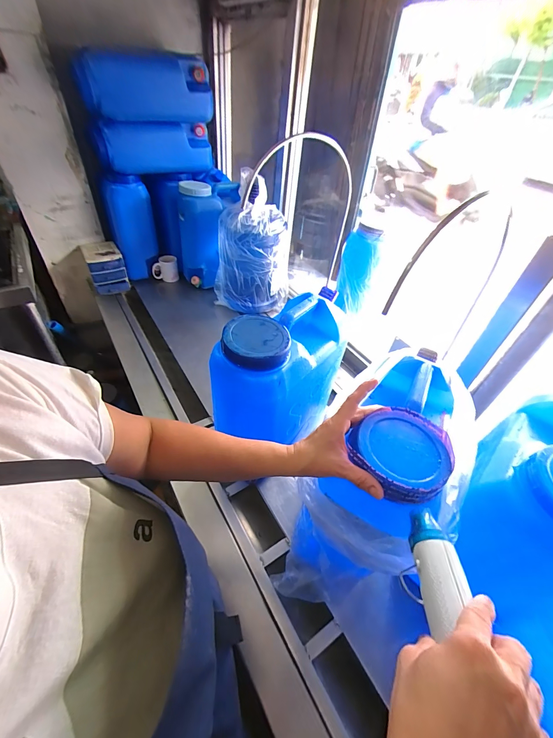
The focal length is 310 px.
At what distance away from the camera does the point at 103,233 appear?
4.438ft

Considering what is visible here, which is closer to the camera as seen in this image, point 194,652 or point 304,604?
point 194,652

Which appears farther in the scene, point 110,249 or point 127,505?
point 110,249

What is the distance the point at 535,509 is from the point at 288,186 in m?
1.278

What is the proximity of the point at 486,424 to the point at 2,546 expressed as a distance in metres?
0.869

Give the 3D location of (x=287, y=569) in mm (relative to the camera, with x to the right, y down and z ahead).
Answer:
(23, 421, 644)

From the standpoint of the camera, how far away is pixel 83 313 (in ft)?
5.036

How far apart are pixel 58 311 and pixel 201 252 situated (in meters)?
0.749

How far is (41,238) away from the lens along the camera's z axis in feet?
4.137

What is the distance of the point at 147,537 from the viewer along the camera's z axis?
0.856 feet

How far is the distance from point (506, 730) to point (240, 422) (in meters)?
0.470

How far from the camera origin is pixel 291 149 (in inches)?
42.02

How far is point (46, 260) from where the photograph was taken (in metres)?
1.326

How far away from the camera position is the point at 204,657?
0.745ft

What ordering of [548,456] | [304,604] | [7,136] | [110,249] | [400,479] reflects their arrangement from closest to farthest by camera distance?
[400,479] < [548,456] < [304,604] < [7,136] < [110,249]

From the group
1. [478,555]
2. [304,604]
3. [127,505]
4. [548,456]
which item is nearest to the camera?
[127,505]

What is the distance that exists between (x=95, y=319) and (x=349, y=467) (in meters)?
1.606

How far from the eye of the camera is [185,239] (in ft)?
4.359

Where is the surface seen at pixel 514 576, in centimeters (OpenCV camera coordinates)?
(33.9, 29.7, 43.6)

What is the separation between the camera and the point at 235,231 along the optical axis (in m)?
1.111

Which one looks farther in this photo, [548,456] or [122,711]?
[548,456]

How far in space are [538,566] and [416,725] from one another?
35.7 centimetres

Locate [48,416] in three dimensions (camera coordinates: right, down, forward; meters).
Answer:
(-0.177, 0.037, 0.238)
